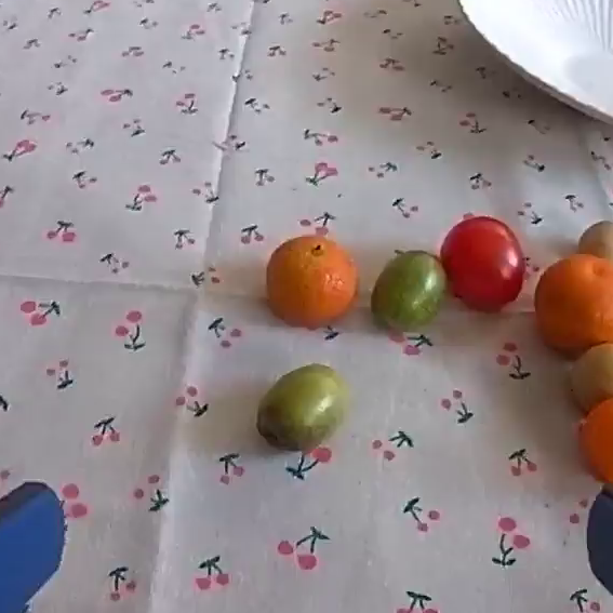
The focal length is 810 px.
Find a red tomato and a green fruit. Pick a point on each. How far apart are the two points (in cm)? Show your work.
Red tomato: pixel (483, 255), depth ~ 32.8 cm
Green fruit: pixel (303, 407), depth ~ 27.7 cm
Gap across the image ~ 9.2 cm
Depth gap = 32.8 - 27.7 = 5.1 cm
Total distance = sqrt(gap across the image**2 + depth gap**2) = sqrt(9.2**2 + 5.1**2) = 10.5 cm
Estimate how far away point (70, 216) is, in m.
0.371
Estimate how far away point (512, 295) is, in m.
0.332
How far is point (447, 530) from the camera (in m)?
0.263
